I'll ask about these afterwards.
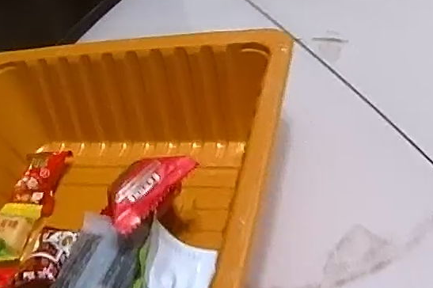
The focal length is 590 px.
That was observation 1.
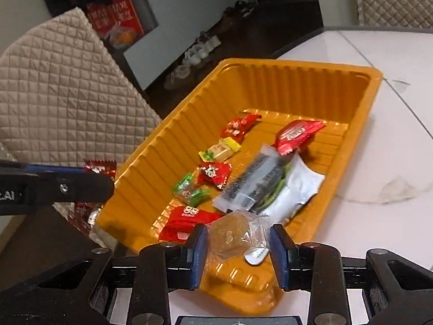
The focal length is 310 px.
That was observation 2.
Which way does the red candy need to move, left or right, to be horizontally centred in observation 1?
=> right
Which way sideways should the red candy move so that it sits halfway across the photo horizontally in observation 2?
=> left
